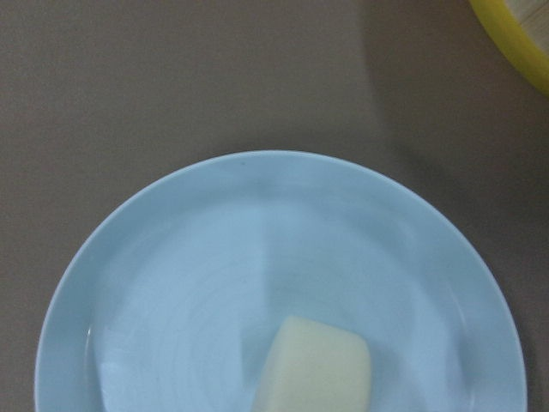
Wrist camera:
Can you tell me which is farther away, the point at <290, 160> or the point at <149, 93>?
the point at <149, 93>
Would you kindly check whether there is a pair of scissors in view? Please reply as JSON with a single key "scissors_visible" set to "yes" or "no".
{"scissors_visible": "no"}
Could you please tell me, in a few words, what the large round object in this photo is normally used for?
Serving or holding food
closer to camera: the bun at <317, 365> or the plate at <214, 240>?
the bun
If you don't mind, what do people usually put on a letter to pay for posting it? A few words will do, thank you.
A postage stamp
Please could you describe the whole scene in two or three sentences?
A light blue plate sits on a plain grey-brown surface, with a smooth, whitish, block-like item that looks like a steamed bun resting on it. In the top right corner, part of a round object with a yellow rim is visible. The plate and the whitish item are both cut off by the bottom edge of the photo.
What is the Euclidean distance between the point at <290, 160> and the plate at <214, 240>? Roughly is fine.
roughly 5cm
